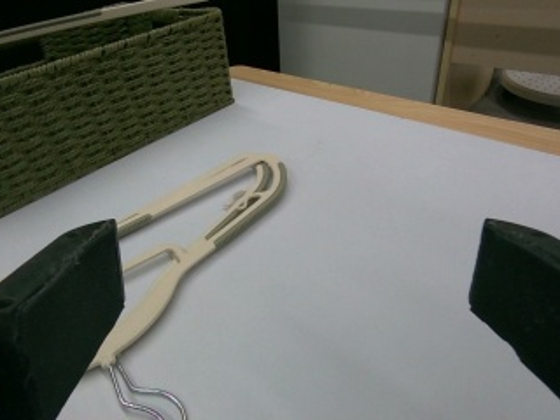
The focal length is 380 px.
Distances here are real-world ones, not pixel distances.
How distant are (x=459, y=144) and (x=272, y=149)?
191mm

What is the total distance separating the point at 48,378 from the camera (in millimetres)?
63

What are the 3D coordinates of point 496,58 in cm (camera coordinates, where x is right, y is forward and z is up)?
(71.7, 129.3, 50.4)

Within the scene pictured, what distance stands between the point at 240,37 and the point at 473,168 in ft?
3.842

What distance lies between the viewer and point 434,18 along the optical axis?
1312mm

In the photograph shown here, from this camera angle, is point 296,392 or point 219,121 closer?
point 296,392

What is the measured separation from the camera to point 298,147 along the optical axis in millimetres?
417

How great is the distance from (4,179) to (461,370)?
0.410 meters

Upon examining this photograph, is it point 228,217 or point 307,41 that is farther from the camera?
point 307,41

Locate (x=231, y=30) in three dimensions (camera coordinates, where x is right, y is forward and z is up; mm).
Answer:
(-166, 1289, 613)

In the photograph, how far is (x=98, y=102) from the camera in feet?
1.299

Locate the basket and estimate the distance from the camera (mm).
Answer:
(69, 97), 372 mm

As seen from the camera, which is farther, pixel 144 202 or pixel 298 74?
pixel 298 74

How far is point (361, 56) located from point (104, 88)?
1313 mm

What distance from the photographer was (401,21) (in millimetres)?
1369

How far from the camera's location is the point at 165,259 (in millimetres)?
299

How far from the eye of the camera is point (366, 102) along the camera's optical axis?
20.72 inches

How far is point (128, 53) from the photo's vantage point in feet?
1.310
